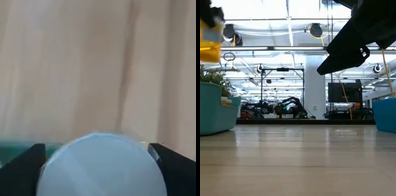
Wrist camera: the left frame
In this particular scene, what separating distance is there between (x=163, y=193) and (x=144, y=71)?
22.5cm

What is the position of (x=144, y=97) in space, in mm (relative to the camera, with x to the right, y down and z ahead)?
(52, 0, 294)

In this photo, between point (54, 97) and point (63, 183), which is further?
point (54, 97)

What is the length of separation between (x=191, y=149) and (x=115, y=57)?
0.133 metres

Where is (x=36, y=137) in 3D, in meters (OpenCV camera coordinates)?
(-0.065, 0.042, 0.264)

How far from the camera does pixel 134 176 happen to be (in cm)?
8.6

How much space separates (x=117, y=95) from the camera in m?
0.289

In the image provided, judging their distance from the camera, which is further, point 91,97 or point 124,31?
point 124,31

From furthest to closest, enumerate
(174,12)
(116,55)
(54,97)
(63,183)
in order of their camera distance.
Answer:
1. (174,12)
2. (116,55)
3. (54,97)
4. (63,183)

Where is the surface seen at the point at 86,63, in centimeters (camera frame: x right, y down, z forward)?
(-1.4, -3.9, 29.1)

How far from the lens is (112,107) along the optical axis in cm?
28.5

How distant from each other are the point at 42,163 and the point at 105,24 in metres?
0.241

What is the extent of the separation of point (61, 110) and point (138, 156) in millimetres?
194

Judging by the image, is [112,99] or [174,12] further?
[174,12]

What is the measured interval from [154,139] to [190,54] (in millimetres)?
113

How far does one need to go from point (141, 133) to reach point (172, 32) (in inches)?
5.07

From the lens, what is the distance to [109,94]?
288 millimetres

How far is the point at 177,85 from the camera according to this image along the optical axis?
0.305 metres

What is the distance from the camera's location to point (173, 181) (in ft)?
0.280

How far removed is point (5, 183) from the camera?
6.7cm

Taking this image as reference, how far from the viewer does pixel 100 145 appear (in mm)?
87

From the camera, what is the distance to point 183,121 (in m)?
0.296

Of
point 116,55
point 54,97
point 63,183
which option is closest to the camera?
point 63,183
